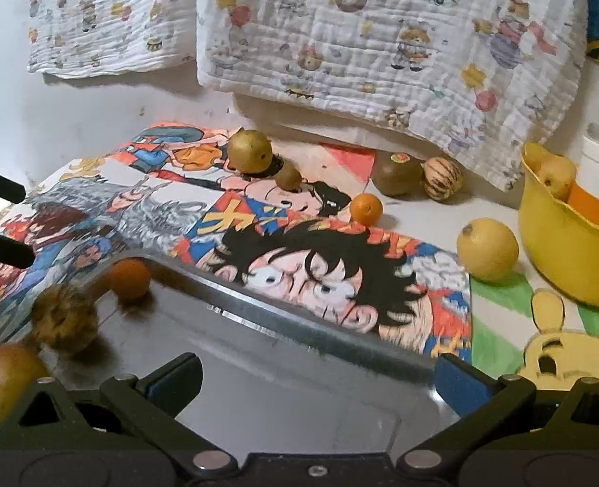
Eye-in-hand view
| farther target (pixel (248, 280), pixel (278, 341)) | pixel (248, 280) |
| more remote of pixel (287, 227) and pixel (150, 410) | pixel (287, 227) |
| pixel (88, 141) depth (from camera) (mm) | 656 |
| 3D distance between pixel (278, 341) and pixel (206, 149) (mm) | 345 |
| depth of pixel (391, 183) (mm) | 402 |
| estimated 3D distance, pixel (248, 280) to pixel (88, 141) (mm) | 605 |
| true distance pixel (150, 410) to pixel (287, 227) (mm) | 290 |
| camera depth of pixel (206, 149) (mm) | 493 |
